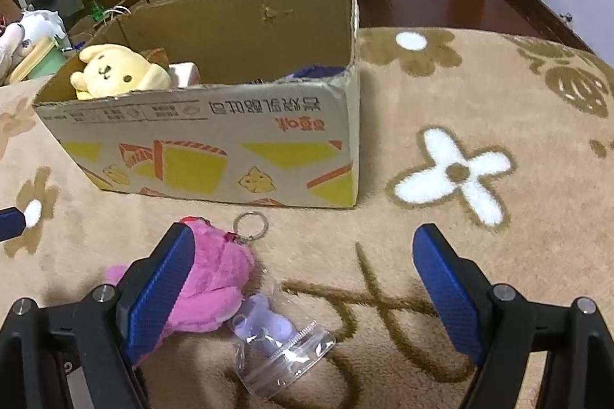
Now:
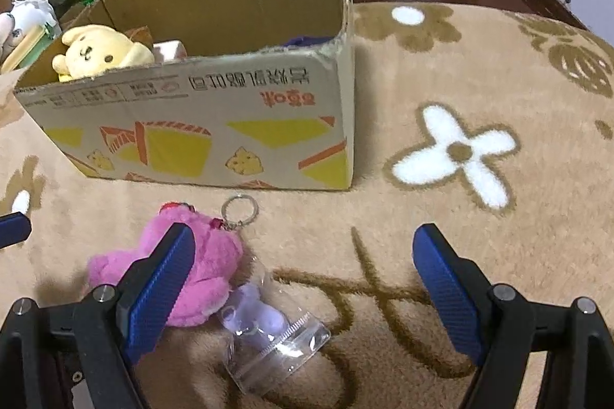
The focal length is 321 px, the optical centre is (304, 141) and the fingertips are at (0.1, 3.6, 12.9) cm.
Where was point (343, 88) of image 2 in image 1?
[351, 116]
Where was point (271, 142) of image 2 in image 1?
[282, 163]
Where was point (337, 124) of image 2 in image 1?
[344, 148]
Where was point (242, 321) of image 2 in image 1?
[252, 328]
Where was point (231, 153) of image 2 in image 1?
[244, 172]
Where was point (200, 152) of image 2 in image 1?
[215, 171]
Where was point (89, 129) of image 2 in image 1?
[108, 145]
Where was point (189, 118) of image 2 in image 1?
[207, 139]
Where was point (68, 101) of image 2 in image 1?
[88, 118]
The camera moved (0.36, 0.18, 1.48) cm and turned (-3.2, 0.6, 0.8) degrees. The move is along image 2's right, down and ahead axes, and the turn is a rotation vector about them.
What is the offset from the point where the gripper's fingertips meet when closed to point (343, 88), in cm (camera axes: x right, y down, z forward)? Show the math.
In image 1: (351, 116)
Lens distortion: small
Without the rotation = (351, 116) rotated by (3.2, -0.6, -0.8) degrees = (347, 97)
Shift in y = 97 - 88 = 9 px, too small to triangulate
Depth by eye: about 14.3 cm
Right of the camera = (x - centre x) * depth / focal length = (343 - 304) * 14.3 / 321 = 1.7 cm
Down from the camera = (y - centre y) * depth / focal length = (88 - 141) * 14.3 / 321 = -2.4 cm
From the fingertips = (right, down, depth) - fingertips = (1.7, -2.4, 14.3) - (0.1, 3.6, 12.9) = (1.6, -6.0, 1.4) cm
Between the fingers? no
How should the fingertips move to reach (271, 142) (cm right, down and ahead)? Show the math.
In image 1: (282, 163)
Lens distortion: small
Without the rotation = (282, 163) rotated by (3.2, -0.6, -0.8) degrees = (279, 145)
Shift in x = 279 - 271 = 8 px, too small to triangulate
Depth by eye: about 17.2 cm
Right of the camera = (x - centre x) * depth / focal length = (271 - 304) * 17.2 / 321 = -1.8 cm
Down from the camera = (y - centre y) * depth / focal length = (142 - 141) * 17.2 / 321 = 0.1 cm
From the fingertips = (right, down, depth) - fingertips = (-1.8, 0.1, 17.2) - (0.1, 3.6, 12.9) = (-1.9, -3.5, 4.3) cm
Between the fingers? no
